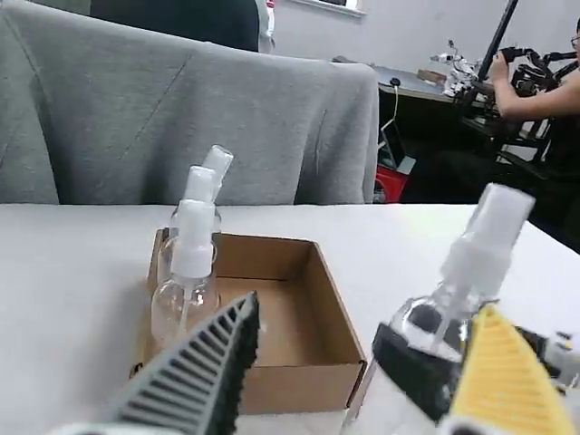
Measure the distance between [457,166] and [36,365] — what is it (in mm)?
1723

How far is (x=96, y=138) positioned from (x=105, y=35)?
0.398 feet

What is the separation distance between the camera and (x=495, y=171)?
1.698 m

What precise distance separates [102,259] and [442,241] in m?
0.447

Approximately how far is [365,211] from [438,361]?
48.5 centimetres

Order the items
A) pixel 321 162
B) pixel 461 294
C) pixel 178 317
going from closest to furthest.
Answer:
pixel 461 294 < pixel 178 317 < pixel 321 162

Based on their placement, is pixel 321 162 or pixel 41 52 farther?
pixel 321 162

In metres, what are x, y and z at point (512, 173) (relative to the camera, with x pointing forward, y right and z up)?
(1.648, 0.885, 0.177)

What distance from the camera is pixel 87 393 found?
0.980 ft

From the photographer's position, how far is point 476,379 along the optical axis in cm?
9.0

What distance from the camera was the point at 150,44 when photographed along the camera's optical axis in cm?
46.6

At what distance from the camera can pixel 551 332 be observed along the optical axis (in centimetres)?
45.7

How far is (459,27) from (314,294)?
2.671m

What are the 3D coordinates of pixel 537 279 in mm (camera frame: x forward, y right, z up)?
(549, 329, -83)

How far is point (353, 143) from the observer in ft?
2.094

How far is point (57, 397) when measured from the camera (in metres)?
0.293

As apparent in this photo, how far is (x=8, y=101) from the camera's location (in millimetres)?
456

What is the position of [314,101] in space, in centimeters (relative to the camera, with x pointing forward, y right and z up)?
(57.4, 3.1, 16.3)

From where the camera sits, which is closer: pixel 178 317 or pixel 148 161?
pixel 178 317

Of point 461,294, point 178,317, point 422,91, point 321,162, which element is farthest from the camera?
point 422,91

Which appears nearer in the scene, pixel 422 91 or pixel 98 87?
pixel 98 87

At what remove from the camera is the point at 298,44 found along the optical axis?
227.0 cm

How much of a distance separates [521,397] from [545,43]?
2.879 m
